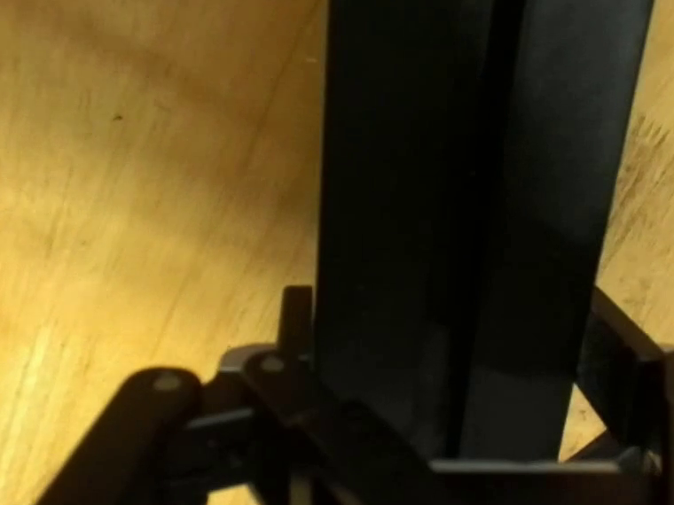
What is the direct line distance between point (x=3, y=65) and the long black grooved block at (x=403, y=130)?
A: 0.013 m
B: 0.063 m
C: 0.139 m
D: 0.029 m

C

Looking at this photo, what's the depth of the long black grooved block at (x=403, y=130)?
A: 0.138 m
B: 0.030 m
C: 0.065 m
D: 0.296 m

A

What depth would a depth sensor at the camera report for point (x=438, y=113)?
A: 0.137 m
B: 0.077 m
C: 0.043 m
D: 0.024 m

A

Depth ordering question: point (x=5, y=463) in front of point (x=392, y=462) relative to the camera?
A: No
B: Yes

A

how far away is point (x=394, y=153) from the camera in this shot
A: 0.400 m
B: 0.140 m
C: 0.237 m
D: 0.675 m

B

